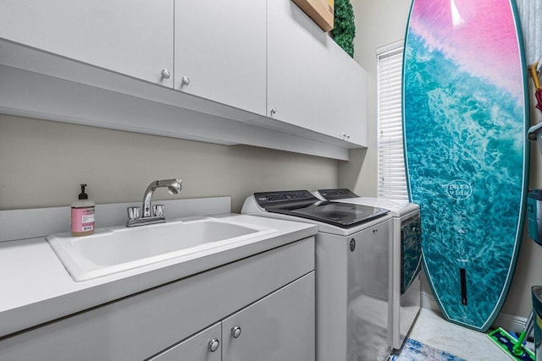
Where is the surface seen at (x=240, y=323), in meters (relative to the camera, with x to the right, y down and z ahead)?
(-0.10, 0.50, 0.85)

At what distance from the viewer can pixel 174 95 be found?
1.08 meters

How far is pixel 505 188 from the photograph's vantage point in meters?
1.88

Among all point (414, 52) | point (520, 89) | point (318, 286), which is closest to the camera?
point (318, 286)

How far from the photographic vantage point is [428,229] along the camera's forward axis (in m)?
2.19

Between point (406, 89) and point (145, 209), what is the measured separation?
2441 millimetres

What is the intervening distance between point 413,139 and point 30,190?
2.68 meters

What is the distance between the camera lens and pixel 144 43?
0.90m

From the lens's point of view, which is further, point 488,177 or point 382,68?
point 382,68

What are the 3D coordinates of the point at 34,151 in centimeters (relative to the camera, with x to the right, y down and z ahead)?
(-95, -12, 98)

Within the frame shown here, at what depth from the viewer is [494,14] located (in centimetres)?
194

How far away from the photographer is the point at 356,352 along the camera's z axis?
48.5 inches

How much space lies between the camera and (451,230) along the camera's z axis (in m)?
2.10

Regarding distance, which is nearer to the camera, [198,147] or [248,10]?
[248,10]

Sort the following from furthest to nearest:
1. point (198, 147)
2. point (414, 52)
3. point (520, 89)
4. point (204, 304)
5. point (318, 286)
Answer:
1. point (414, 52)
2. point (520, 89)
3. point (198, 147)
4. point (318, 286)
5. point (204, 304)

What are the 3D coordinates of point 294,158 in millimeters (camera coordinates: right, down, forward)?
(220, -208, 2293)

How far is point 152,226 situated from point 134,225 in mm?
75

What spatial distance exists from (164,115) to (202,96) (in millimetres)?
281

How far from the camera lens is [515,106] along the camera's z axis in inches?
72.9

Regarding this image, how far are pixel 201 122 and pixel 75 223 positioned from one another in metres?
0.76

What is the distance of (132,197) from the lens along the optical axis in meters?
1.25

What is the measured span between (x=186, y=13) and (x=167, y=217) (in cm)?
99

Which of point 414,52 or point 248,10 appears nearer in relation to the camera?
point 248,10
